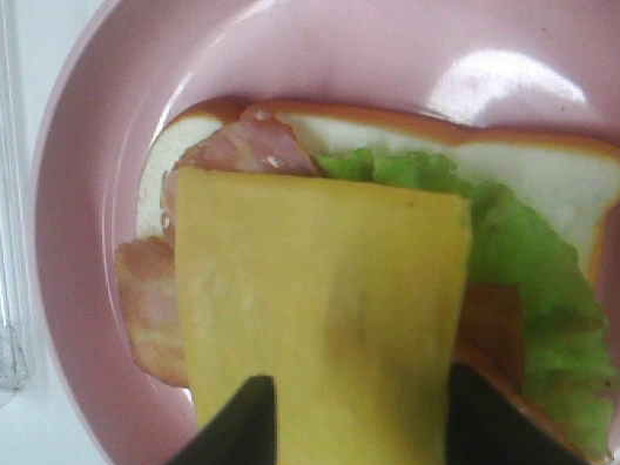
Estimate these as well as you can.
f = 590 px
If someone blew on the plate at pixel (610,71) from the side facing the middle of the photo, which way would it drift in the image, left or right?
right
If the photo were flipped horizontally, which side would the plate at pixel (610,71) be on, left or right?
left
